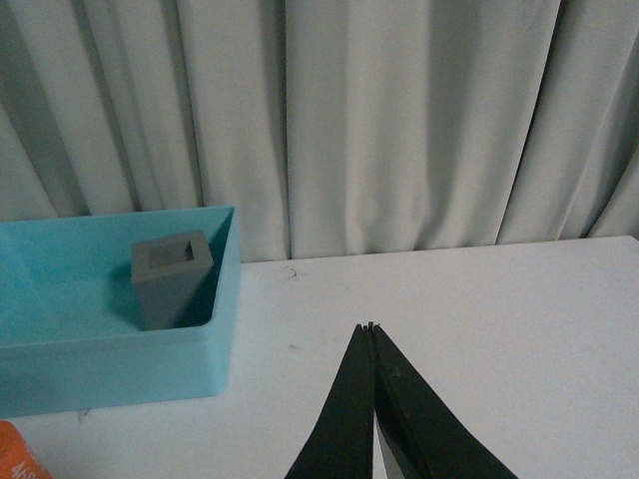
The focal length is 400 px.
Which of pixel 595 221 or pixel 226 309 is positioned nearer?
pixel 226 309

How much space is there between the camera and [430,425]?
0.216 ft

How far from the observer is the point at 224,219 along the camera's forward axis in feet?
1.762

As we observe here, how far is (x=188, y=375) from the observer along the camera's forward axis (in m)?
0.377

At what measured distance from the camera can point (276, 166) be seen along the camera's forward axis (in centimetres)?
51.9

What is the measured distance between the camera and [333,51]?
0.418 metres

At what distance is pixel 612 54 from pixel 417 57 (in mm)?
222

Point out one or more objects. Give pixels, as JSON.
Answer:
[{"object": "box", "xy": [120, 359]}, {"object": "orange cylinder", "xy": [16, 455]}]

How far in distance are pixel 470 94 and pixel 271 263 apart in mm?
350

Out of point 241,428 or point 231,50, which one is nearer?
point 241,428

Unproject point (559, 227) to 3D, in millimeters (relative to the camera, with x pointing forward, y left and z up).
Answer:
(601, -365, 26)

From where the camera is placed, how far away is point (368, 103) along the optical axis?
1.532 ft

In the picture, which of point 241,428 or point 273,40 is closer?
point 241,428

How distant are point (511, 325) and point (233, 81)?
17.13 inches

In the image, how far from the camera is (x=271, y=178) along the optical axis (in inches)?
20.78

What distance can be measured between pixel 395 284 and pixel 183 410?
0.307m

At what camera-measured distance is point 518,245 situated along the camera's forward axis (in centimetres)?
62.0

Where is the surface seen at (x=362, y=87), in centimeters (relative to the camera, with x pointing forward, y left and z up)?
(45.1, -4.9, 17.9)
